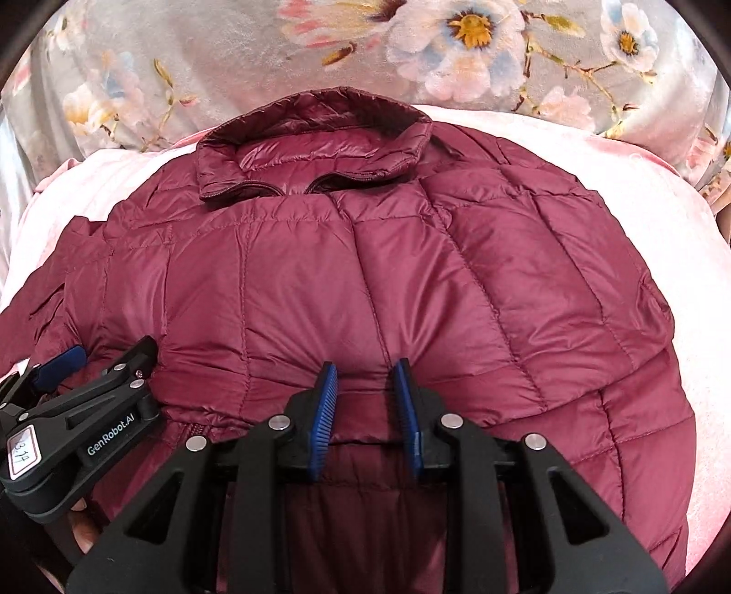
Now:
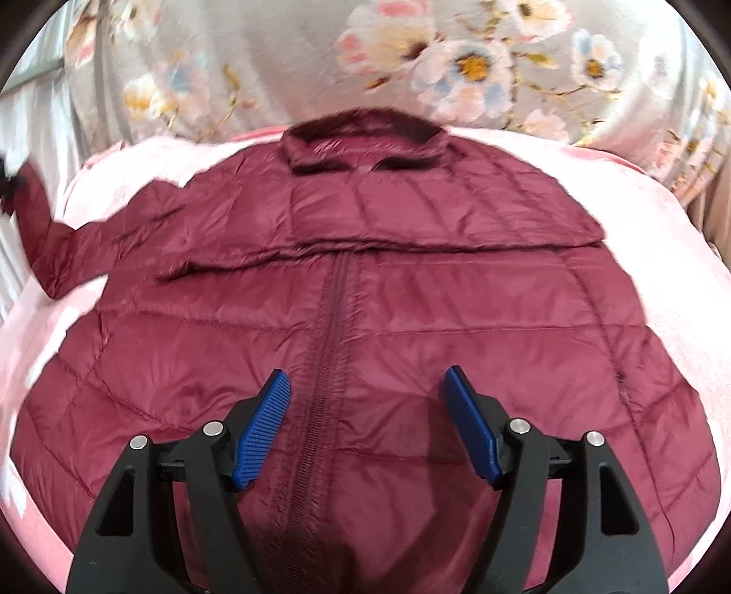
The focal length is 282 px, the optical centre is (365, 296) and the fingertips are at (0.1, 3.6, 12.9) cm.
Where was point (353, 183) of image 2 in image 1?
[251, 238]
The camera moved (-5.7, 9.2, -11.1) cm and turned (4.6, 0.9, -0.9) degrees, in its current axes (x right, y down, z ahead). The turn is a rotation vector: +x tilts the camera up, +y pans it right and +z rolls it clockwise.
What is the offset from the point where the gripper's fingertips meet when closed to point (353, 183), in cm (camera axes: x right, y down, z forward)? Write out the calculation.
In image 1: (251, 238)
Lens distortion: small
Corrected for the turn = (251, 238) rotated by (-4.6, -0.9, 0.9) degrees = (248, 259)
Disparity in x = 248 - 353 = -105 px
Pixels from centre = 248 - 365 = -117 px
Depth = (focal length * move right - pixels from centre * move ahead) / disparity = (282 * (-5.7) - (-117) * (-11.1)) / (-105) = (-1607.4 - 1298.7) / (-105) = -2906.1 / (-105) = 27.7 cm
Right of the camera ~ -1.2 cm
Down from the camera ~ -11.8 cm
From the fingertips = (right, down, depth) - fingertips = (-1.2, -11.8, 27.7) - (0.1, 3.6, 12.9) = (-1.3, -15.4, 14.8) cm
Between the fingers? no
